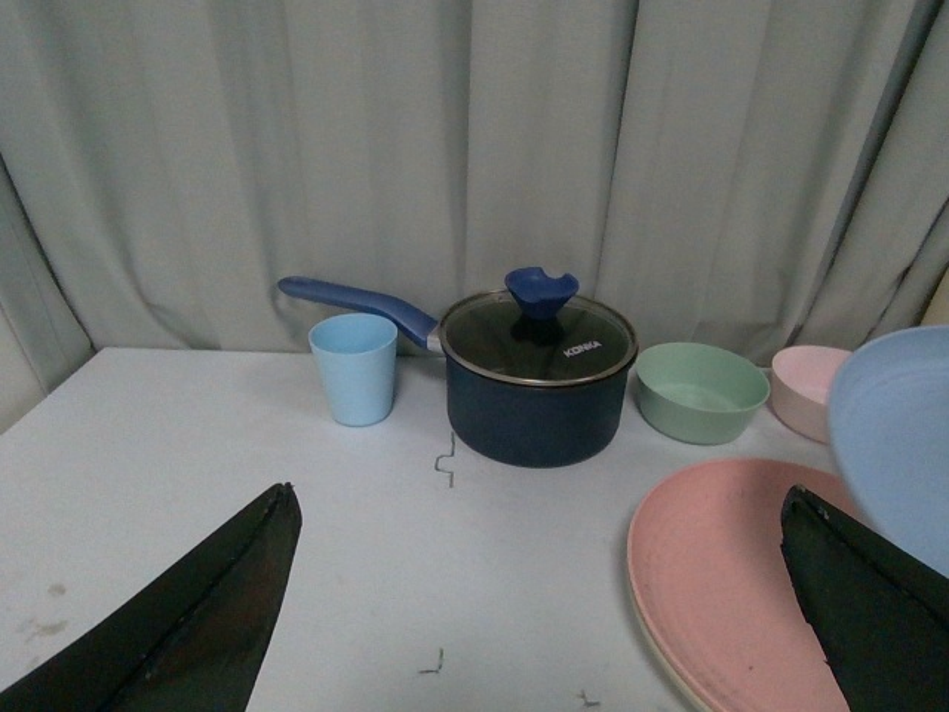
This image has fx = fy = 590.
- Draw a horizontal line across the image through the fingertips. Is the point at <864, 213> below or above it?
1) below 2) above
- 2)
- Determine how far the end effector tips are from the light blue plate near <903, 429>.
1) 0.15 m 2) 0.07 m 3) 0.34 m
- 3)
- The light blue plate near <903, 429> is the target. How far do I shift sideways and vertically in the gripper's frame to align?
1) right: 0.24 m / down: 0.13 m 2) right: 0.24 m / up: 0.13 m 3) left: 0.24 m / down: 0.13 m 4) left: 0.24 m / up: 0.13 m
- 1)
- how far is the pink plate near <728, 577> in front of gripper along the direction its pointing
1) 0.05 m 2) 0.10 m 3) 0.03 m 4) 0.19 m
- 4)
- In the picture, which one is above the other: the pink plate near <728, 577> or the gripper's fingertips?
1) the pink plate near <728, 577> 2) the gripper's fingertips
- 2)
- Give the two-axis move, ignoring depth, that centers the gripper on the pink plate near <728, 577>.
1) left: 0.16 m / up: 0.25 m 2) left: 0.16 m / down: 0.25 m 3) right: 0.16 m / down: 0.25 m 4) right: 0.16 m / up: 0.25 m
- 3)
